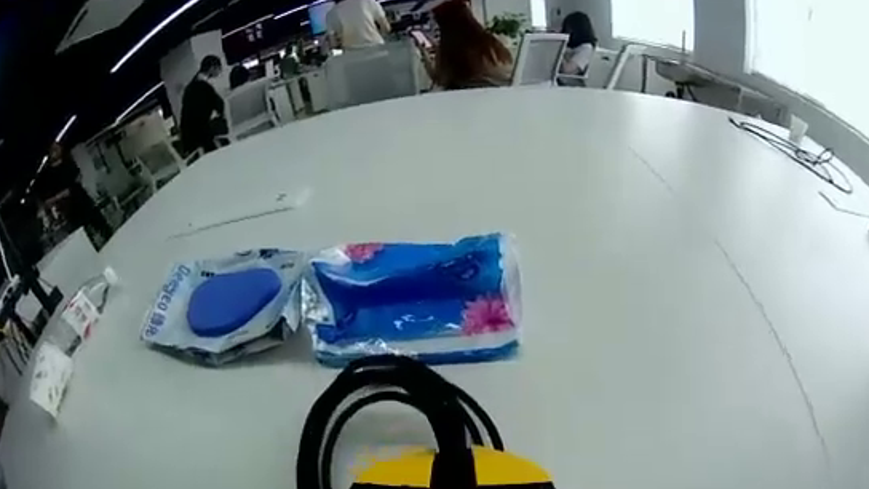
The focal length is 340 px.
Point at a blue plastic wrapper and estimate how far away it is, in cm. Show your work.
Position in the image: (438, 304)
Edges: (303, 311), (520, 295)
Span in pixels = sqrt((520 - 303)**2 + (311 - 295)**2) = 218 px
Real span ~ 14.3 cm
Distance from the camera = focal length * real span / span in pixels = 340 * 14.3 / 218 = 22.3 cm
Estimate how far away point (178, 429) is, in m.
0.177
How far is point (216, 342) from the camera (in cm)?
22.2
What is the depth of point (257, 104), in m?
2.277
